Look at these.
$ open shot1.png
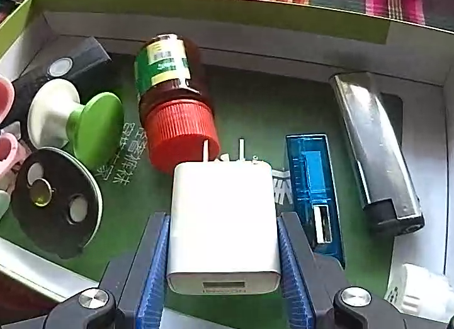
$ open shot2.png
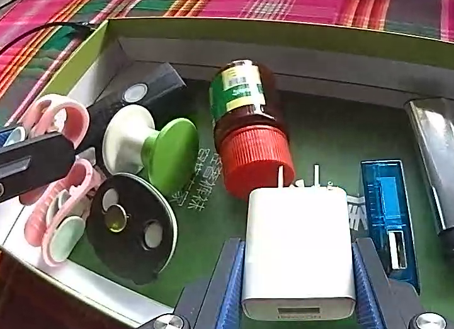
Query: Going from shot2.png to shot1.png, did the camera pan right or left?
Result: right
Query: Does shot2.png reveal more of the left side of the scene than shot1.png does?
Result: yes
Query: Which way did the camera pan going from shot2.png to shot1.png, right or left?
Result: right
